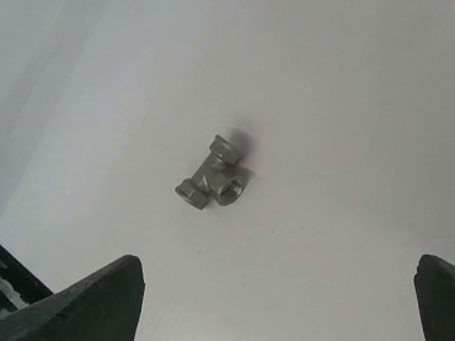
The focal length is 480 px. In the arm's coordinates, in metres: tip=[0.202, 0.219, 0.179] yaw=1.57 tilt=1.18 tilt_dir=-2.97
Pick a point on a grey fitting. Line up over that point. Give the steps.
Grey fitting: at (219, 181)
Spot straight below the gripper: (388, 298)
Error right in the image: about -0.112 m
Error up in the image: about 0.086 m
Image right, in the arm's axes = (cos(yaw), sin(yaw)) = (cos(1.57), sin(1.57)) = (0.001, 1.000)
Image up, in the arm's axes = (-sin(yaw), cos(yaw)) = (-1.000, 0.001)
Move = error right * image right + error up * image up = -0.112 * (0.001, 1.000) + 0.086 * (-1.000, 0.001) = (-0.086, -0.112) m
New position = tip + move = (0.202, 0.219) + (-0.086, -0.112) = (0.116, 0.107) m
Distance to move = sqrt((-0.086)^2 + (-0.112)^2) = 0.141 m
Lined up to begin with (within 0.02 m)? 0.141 >= 0.02, so no
